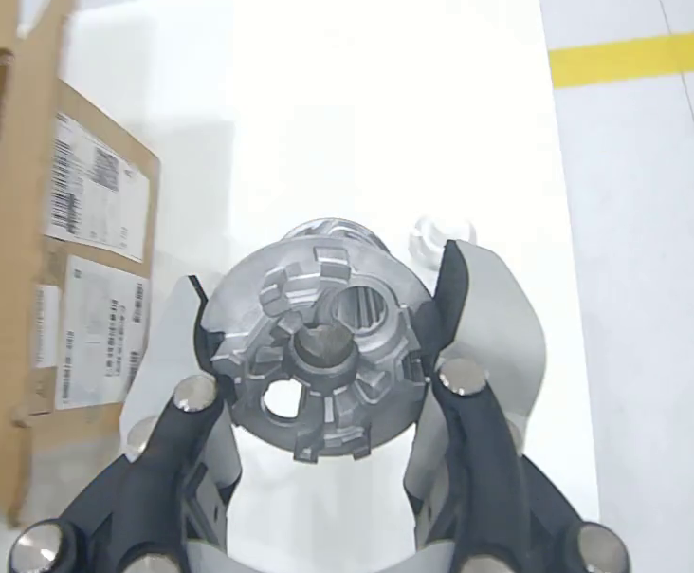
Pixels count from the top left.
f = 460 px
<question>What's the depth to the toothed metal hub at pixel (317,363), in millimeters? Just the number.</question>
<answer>103</answer>
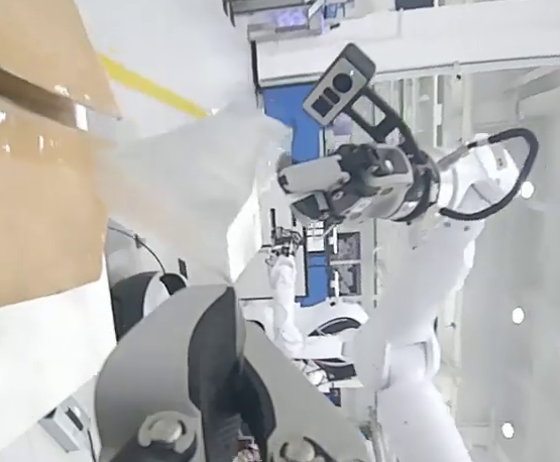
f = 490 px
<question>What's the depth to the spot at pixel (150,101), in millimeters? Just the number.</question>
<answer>2930</answer>
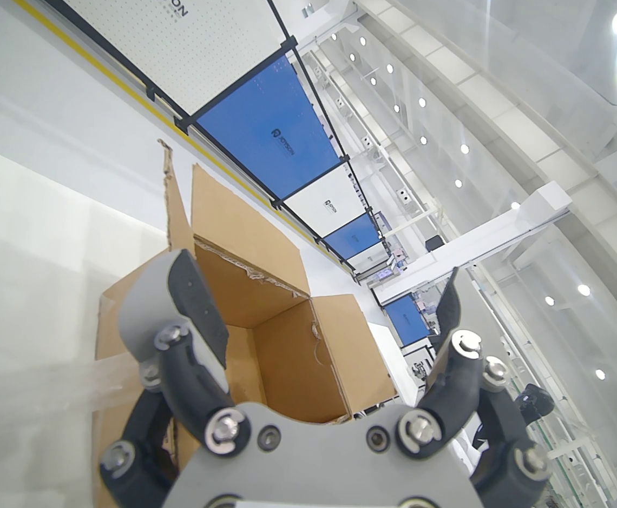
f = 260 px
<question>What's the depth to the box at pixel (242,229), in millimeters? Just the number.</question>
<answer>398</answer>
